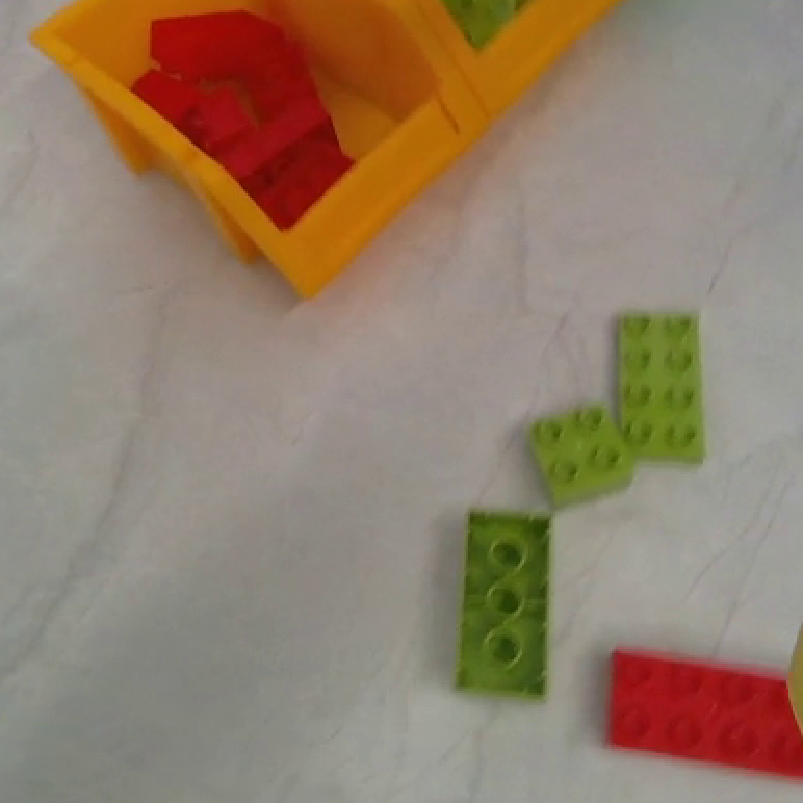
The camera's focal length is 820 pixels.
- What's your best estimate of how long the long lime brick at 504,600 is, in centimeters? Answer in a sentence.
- From one end to the other, the long lime brick at 504,600 is roughly 6 centimeters.
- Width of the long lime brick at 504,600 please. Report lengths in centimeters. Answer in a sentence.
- The breadth of the long lime brick at 504,600 is about 3 centimeters.
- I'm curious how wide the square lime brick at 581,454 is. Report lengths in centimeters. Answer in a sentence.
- Width-wise, the square lime brick at 581,454 comes in at 3 centimeters.
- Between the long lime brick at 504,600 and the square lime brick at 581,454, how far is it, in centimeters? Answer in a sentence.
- A string stretched from the square lime brick at 581,454 to the long lime brick at 504,600 would measure 6 centimeters.
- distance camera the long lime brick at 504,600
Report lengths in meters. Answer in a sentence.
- The distance from the camera to the long lime brick at 504,600 is 0.29 meters.
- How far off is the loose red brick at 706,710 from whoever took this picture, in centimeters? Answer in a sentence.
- In this image, the depth of the loose red brick at 706,710 is roughly 26 centimeters.
